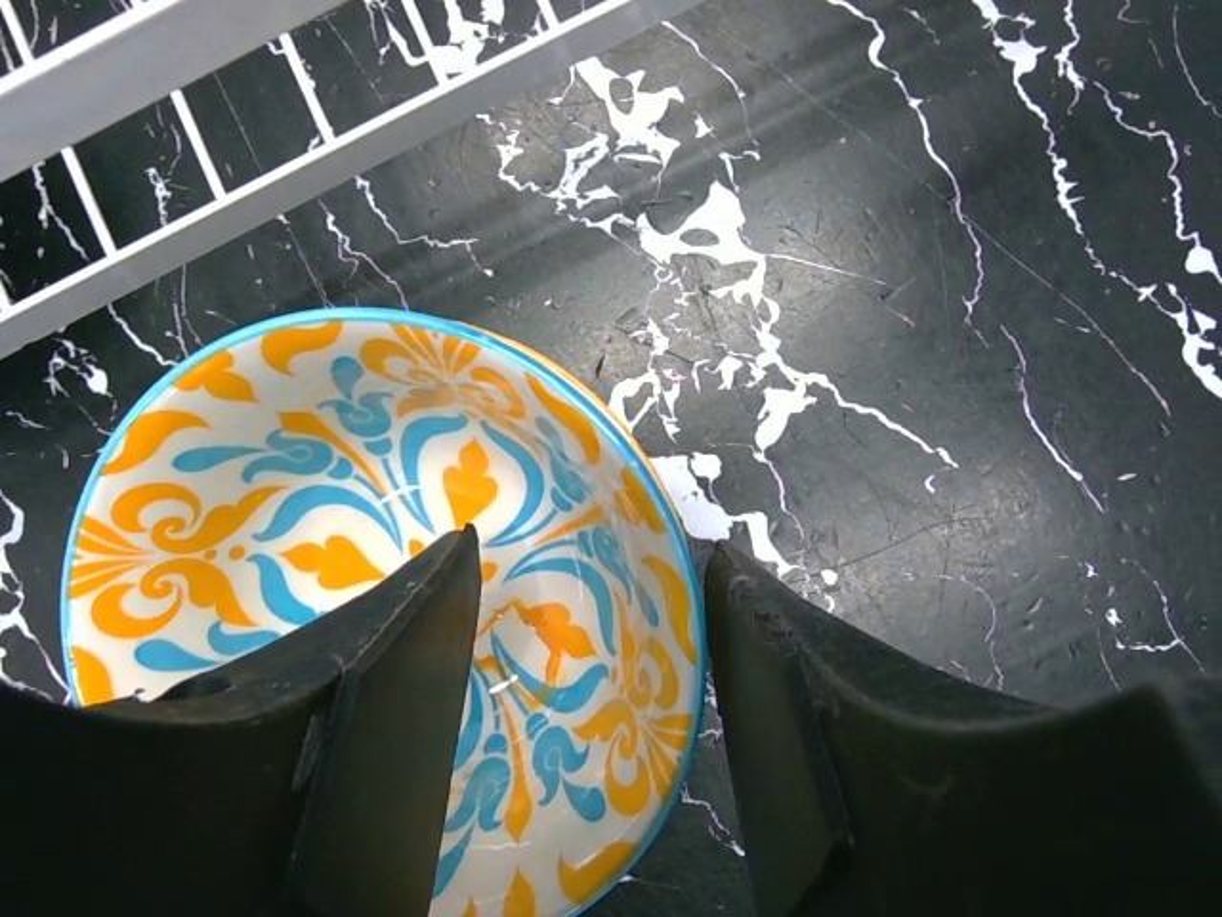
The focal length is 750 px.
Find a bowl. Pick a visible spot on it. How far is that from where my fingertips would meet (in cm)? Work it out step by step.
Where the fingertips would meet: at (587, 559), depth ≈ 14.9 cm
Bowl: at (298, 457), depth ≈ 16.8 cm
Forward = object depth - fingertip depth = 16.8 - 14.9 = 1.9 cm
Right of the fingertips ≈ -6.5 cm
Down from the fingertips ≈ -2.0 cm
Total distance = sqrt(forward^2 + right^2 + down^2) = sqrt(1.9^2 + (-6.5)^2 + (-2.0)^2) = 7.1 cm
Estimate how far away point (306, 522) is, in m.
0.175
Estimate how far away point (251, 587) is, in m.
0.170
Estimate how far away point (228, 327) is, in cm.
20.3
